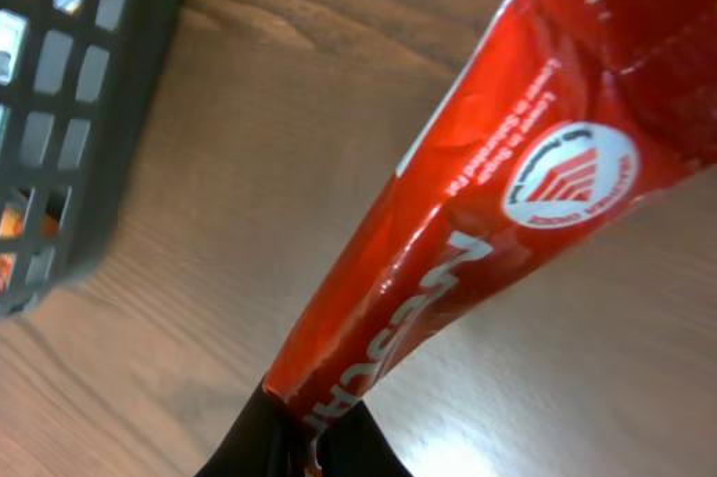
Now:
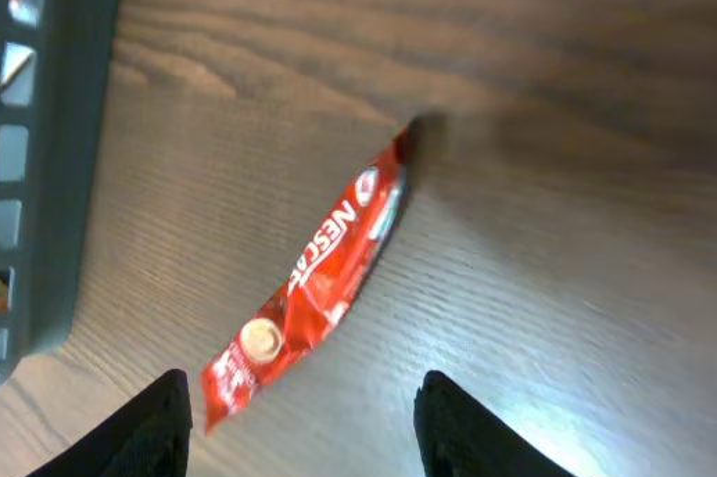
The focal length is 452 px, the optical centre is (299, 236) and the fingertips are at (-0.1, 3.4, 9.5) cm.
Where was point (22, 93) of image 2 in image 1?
[111, 19]
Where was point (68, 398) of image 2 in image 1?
[88, 333]
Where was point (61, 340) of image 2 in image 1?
[87, 275]
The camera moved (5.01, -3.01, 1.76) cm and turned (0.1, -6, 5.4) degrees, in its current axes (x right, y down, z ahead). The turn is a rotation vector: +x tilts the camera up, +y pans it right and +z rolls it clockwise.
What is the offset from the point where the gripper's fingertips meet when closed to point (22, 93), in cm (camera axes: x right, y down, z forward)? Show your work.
Same point in image 1: (111, 19)
Lens distortion: small
Without the rotation = (111, 19) rotated by (-0.1, 6, -5.4) degrees = (146, 44)
Parallax in x = 146 − 22 = 124 px
Pixels from centre = 146 − 299 = -153 px
Depth = (focal length × move right − pixels from centre × move ahead) / parallax = (452 × 5.01 − (-153) × 1.76) / 124 = (2264.52 − (-269.28)) / 124 = 2533.8 / 124 = 20.4 cm
Right of the camera = (x − centre x) × depth / focal length = (22 − 299) × 20.4 / 452 = -12.5 cm
Down from the camera = (y − centre y) × depth / focal length = (93 − 236) × 20.4 / 452 = -6.5 cm
From the fingertips = (right, down, depth) − fingertips = (-12.5, -6.5, 20.4) − (-0.1, 3.4, 9.5) = (-12.4, -9.9, 10.9) cm
Between the fingers? no
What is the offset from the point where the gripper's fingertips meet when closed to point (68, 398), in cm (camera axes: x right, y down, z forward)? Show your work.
Same point in image 1: (88, 333)
Lens distortion: small
Without the rotation = (88, 333) rotated by (-0.1, 6, -5.4) degrees = (153, 346)
Parallax in x = 153 − 68 = 85 px
Pixels from centre = 153 − 299 = -146 px
Depth = (focal length × move right − pixels from centre × move ahead) / parallax = (452 × 5.01 − (-146) × 1.76) / 85 = (2264.52 − (-256.96)) / 85 = 2521.48 / 85 = 29.7 cm
Right of the camera ≈ -15.4 cm
Down from the camera ≈ 10.7 cm
From the fingertips = (right, down, depth) − fingertips = (-15.4, 10.7, 29.7) − (-0.1, 3.4, 9.5) = (-15.3, 7.3, 20.2) cm
Between the fingers? no
